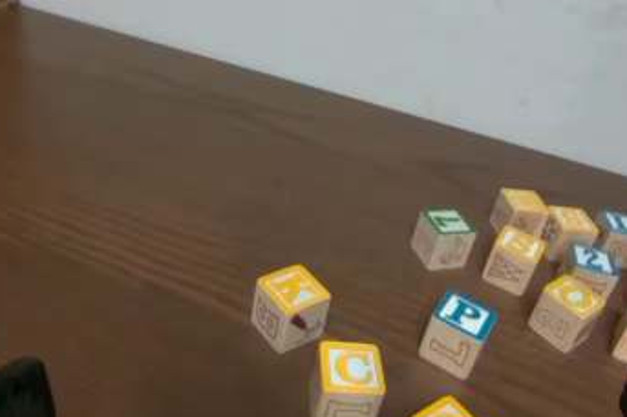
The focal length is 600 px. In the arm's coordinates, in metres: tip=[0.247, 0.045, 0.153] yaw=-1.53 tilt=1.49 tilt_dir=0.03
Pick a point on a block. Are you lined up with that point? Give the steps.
Block: at (348, 386)
Going straight down, the gripper lands: below the image
Gap right in the image: about 0.034 m
Gap up in the image: about 0.120 m
Image right, in the arm's axes = (cos(yaw), sin(yaw)) = (cos(-1.53), sin(-1.53)) = (0.041, -0.999)
Image up, in the arm's axes = (-sin(yaw), cos(yaw)) = (0.999, 0.041)
Move = gap right * image right + gap up * image up = 0.034 * (0.041, -0.999) + 0.120 * (0.999, 0.041) = (0.121, -0.029) m
Target = tip + move = (0.247, 0.045) + (0.121, -0.029) = (0.368, 0.016) m
Distance to move = sqrt(0.121^2 + (-0.029)^2) = 0.124 m
Lined up (within 0.02 m)? 0.124 >= 0.02, so no
